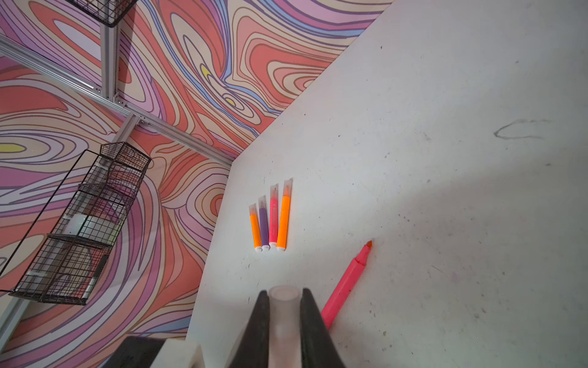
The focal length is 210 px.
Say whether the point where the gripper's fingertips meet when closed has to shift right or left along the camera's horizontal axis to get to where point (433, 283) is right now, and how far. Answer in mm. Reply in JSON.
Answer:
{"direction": "right", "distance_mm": 133}

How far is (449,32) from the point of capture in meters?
0.256

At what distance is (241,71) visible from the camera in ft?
1.894

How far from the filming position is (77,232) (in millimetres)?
442

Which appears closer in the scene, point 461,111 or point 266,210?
point 461,111

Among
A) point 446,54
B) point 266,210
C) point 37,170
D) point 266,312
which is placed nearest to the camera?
point 266,312

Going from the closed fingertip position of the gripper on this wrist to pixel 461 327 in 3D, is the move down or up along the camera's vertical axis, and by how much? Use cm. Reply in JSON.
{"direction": "down", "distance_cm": 5.1}

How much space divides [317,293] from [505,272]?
0.186 m

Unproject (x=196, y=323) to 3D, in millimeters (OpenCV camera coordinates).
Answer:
(-231, 353, 555)

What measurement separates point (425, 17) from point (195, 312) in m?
0.778

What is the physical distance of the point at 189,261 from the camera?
705 millimetres

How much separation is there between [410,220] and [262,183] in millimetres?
379

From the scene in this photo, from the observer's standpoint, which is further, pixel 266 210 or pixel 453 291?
pixel 266 210

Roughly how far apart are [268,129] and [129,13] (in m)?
0.427

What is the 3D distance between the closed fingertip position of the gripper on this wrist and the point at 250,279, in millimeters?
356

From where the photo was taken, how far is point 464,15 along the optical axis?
24.8 centimetres

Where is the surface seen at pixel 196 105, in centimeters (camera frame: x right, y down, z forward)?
(-29.0, -24.8, 69.8)

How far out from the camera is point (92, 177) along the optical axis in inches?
23.55

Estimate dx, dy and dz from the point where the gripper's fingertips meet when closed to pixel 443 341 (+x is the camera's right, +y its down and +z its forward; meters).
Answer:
(0.127, 0.064, 0.066)

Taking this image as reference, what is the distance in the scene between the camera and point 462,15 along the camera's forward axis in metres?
0.250

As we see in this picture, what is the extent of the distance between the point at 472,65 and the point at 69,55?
942 millimetres

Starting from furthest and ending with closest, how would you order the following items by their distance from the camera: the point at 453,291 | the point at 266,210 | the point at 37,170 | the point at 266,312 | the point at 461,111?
the point at 37,170 > the point at 266,210 > the point at 461,111 > the point at 453,291 > the point at 266,312

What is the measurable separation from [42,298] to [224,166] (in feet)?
1.990

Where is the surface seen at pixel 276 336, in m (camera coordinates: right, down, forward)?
(-0.002, 0.062, 0.089)

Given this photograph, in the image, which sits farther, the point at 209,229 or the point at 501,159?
the point at 209,229

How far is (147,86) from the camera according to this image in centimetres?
66.2

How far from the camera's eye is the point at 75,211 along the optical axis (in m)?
0.554
